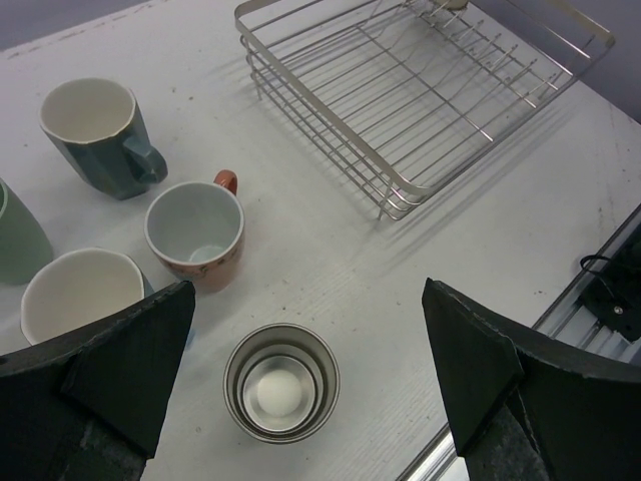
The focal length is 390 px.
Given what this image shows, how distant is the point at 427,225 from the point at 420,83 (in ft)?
0.79

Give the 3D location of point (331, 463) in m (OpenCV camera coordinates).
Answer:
(0.004, 0.198, 0.349)

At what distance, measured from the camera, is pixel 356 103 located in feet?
1.79

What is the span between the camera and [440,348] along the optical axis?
12.8 centimetres

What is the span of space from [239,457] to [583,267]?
0.44m

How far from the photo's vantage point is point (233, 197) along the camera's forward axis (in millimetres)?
337

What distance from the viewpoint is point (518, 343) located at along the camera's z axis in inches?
3.43

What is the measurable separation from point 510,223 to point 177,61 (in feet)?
1.63

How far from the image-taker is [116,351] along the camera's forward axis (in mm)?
96

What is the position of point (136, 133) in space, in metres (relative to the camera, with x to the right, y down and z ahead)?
(-0.179, -0.103, 0.365)

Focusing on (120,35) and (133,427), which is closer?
(133,427)

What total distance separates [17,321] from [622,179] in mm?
756

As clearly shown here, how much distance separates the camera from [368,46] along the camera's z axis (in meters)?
0.60

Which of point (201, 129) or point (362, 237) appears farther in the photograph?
point (201, 129)

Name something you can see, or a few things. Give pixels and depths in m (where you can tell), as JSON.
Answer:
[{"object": "grey tumbler", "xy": [281, 382], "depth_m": 0.371}, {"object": "pale beige cup", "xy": [80, 296], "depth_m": 0.292}, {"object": "salmon-pink mug", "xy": [195, 233], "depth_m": 0.394}, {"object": "dark blue mug", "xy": [97, 135]}]

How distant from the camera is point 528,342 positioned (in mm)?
88

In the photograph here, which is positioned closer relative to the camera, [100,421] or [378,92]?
[100,421]

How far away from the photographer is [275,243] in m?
0.44
